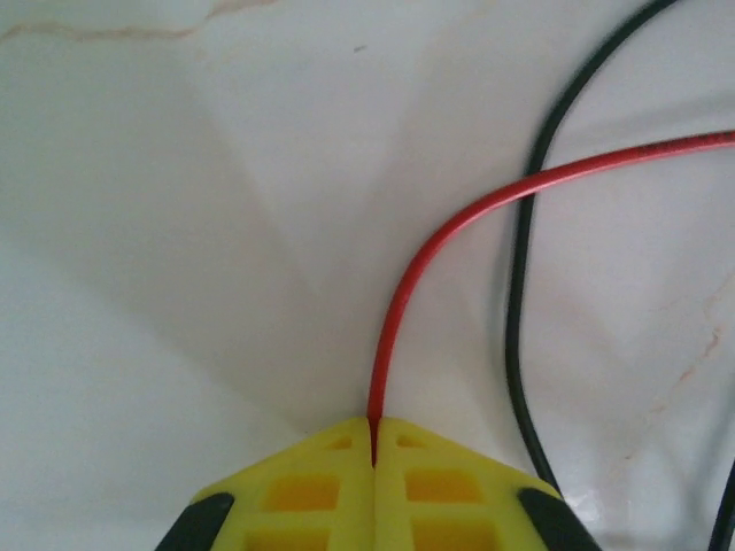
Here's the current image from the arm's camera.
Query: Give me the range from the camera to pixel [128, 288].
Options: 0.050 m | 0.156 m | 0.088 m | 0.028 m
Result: 0.088 m
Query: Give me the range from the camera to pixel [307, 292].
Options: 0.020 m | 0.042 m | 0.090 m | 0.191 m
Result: 0.090 m
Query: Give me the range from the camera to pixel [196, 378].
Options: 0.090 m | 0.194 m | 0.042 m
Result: 0.090 m
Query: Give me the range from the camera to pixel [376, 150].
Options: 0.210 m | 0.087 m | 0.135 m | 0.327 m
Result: 0.087 m
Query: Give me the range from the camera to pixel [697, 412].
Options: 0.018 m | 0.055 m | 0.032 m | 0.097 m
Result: 0.097 m
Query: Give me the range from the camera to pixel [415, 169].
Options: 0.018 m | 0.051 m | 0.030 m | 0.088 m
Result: 0.088 m
